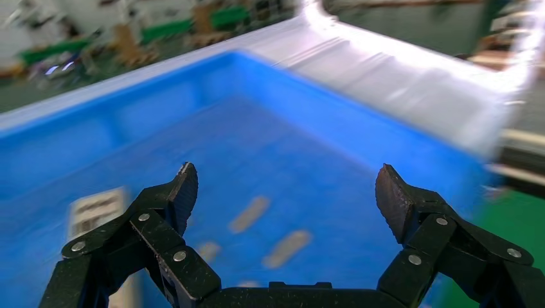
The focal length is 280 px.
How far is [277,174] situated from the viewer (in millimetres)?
318

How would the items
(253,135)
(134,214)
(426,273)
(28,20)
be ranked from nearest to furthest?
(426,273) < (134,214) < (253,135) < (28,20)

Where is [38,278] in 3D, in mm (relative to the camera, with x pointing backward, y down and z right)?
(-226, 99, -191)

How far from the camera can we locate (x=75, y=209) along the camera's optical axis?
0.845ft

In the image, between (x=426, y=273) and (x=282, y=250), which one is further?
(x=282, y=250)

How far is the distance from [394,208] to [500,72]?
1.756ft

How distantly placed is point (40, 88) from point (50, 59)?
1.133 feet

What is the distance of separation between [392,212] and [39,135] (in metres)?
0.33

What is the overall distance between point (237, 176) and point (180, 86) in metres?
0.15

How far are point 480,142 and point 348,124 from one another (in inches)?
7.61

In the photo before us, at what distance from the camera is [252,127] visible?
38.3cm

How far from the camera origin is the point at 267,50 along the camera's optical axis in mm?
599

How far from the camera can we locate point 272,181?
31.0cm

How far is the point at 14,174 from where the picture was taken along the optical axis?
27.9 centimetres

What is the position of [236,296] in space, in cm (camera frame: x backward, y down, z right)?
(-7.0, 3.5, -0.9)

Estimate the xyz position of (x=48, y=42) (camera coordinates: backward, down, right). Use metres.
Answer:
(-2.659, -1.104, -2.156)

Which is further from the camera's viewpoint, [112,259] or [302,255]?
[302,255]

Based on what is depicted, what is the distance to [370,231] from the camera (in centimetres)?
26.4

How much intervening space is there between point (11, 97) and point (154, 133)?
2.99m

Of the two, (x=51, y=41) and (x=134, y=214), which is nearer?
(x=134, y=214)

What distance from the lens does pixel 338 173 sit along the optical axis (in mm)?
320

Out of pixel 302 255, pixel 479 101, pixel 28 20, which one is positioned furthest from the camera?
pixel 28 20

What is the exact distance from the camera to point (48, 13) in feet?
8.43
